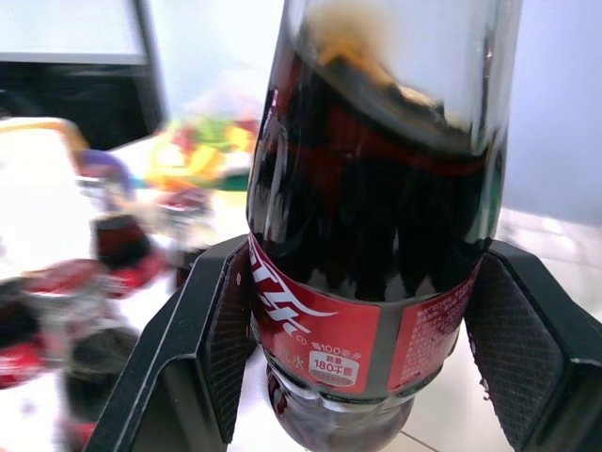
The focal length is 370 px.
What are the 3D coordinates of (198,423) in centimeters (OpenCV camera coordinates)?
(-1.7, 3.3, 6.2)

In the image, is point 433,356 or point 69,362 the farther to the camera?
point 69,362

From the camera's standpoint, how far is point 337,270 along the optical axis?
6.1 cm

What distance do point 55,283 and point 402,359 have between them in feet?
0.514

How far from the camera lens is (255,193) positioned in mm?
71

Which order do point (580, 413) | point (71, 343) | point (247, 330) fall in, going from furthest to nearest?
point (71, 343) > point (247, 330) > point (580, 413)

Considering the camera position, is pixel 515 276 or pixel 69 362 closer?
pixel 515 276

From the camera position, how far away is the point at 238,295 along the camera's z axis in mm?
75

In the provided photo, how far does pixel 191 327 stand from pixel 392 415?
0.176 ft

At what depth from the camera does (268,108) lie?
6.8 cm

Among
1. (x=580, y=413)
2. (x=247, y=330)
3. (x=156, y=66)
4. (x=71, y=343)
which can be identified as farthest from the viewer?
(x=156, y=66)

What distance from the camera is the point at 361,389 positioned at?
72 mm

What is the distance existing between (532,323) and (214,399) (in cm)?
5.5

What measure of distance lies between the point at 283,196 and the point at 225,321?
2.5cm

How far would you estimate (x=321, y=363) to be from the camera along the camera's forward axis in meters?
0.070

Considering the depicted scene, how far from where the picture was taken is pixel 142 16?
786mm

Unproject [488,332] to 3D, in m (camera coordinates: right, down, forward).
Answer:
(0.039, 0.022, 0.074)

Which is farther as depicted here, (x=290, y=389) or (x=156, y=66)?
(x=156, y=66)

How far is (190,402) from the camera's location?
6.0 cm

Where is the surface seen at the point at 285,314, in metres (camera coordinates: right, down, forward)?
(-0.002, 0.017, 0.069)

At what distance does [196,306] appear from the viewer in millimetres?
65

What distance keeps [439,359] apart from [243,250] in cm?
4.7
